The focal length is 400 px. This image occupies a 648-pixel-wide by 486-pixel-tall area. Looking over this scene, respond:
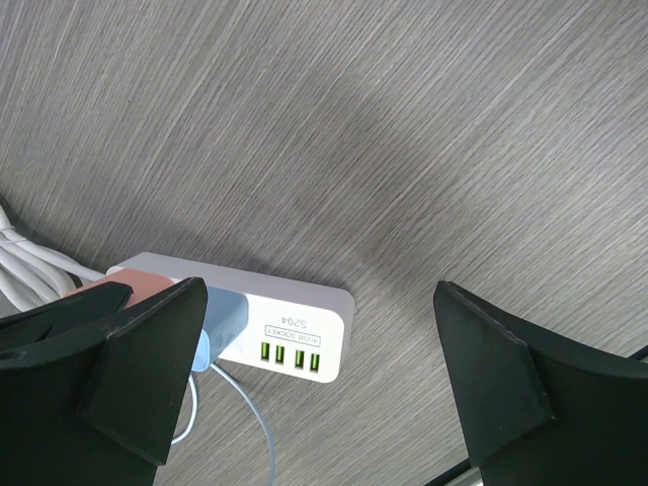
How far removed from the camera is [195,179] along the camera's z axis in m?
0.253

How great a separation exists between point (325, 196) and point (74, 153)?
0.587ft

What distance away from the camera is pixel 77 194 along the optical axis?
279 mm

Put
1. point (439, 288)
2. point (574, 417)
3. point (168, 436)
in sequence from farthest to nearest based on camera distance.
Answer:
1. point (439, 288)
2. point (168, 436)
3. point (574, 417)

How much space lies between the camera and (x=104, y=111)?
0.838 ft

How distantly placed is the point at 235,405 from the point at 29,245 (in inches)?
7.36

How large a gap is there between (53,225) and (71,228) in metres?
0.017

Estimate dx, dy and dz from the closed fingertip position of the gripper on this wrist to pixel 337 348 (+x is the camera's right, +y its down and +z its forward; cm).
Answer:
(1.0, 4.3, 7.7)

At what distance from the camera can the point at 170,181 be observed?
0.845 feet

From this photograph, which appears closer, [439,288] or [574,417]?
[574,417]

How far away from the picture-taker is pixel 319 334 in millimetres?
227

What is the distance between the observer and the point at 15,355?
0.075 m

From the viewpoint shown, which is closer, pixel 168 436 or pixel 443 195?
pixel 168 436

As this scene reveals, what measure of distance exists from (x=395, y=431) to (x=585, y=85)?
0.235 m

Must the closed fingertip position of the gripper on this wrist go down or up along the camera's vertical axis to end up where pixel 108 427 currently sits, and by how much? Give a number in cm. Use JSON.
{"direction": "down", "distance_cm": 2.2}

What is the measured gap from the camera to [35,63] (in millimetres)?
258

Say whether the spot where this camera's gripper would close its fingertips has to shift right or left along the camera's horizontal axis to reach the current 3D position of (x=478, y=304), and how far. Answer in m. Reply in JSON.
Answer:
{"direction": "right", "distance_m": 0.048}

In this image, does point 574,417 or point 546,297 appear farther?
point 546,297

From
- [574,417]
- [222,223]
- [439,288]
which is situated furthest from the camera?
[222,223]

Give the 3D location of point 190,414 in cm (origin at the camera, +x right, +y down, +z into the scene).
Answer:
(-10.7, 13.7, 31.3)

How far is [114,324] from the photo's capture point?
96 mm

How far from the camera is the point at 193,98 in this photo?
0.238m

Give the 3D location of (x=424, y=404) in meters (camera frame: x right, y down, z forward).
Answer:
(0.065, 0.107, 0.260)

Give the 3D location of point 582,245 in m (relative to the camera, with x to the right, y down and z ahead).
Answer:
(0.137, 0.002, 0.210)

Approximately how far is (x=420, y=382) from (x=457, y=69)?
18.7cm

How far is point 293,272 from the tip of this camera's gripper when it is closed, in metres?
0.108
